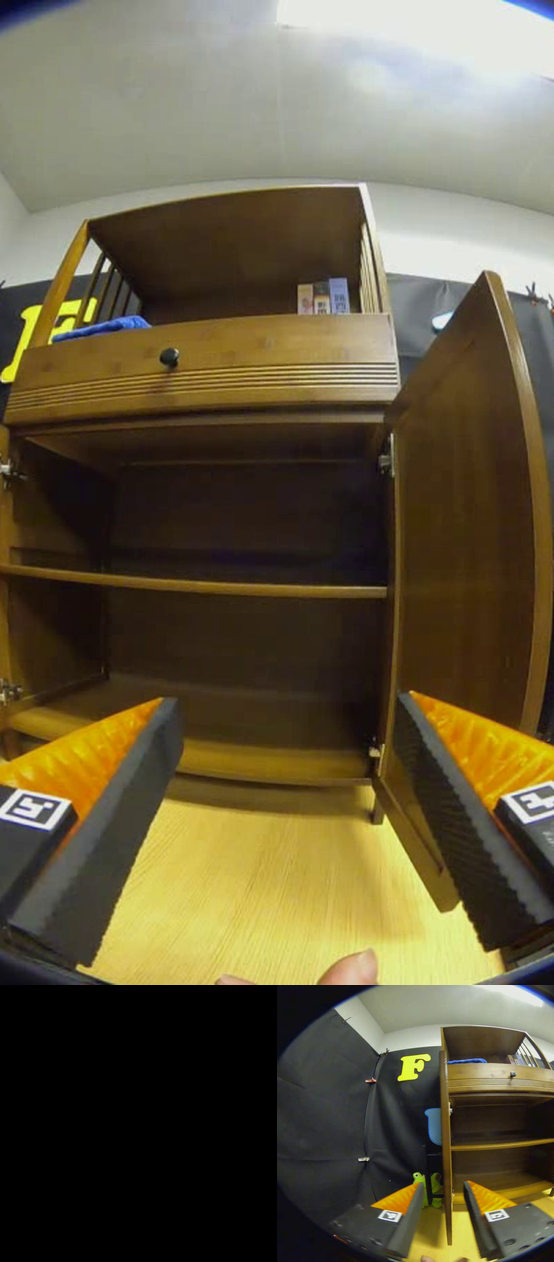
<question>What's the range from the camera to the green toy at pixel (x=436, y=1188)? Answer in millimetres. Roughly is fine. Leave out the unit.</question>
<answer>519</answer>
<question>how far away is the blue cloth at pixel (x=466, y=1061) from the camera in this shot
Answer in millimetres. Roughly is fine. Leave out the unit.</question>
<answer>469</answer>
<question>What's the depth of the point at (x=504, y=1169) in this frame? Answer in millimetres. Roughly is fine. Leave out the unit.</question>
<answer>644</answer>
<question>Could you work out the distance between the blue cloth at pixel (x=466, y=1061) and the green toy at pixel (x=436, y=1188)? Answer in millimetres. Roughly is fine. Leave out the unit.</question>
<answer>707</answer>
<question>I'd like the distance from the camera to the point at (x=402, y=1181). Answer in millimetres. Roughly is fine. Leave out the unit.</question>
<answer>942</answer>
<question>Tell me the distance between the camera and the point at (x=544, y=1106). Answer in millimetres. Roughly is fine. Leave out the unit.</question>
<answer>382</answer>
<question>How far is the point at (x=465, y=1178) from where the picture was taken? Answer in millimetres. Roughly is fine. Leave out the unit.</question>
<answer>698</answer>
